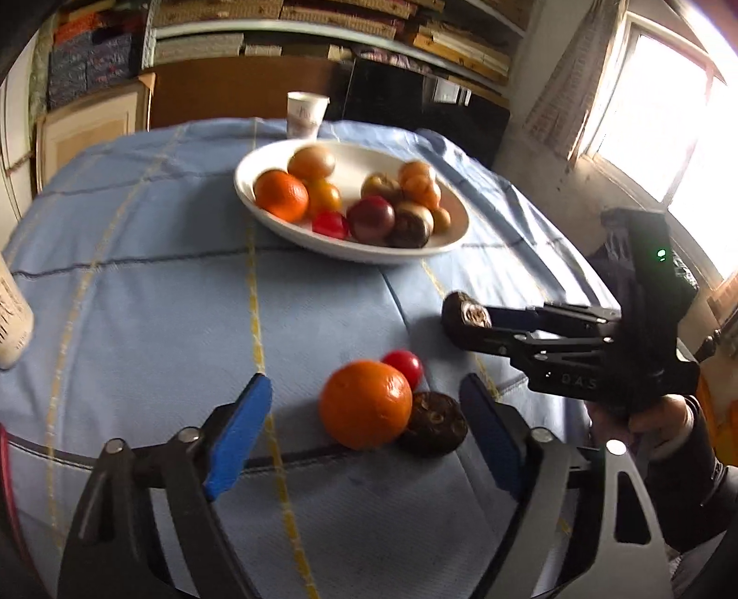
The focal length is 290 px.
What is the distance between the camera and the surface at (349, 289)? A rough figure will do. Don't use digits. Twenty-two centimetres
Camera-to-surface at (444, 114) range? A rough figure will do. Don't use digits. One hundred twenty centimetres
From the camera's point of view, is the surface at (440, 300) more than 59 centimetres away? Reply YES or NO. NO
Relative to the camera, is the surface at (529, 274) nearer than the surface at (298, 360)? Reply YES or NO. NO
When you look at this photo, can you tell me which of the two, the surface at (452, 482) or the surface at (575, 188), is positioned farther away from the camera that took it? The surface at (575, 188)
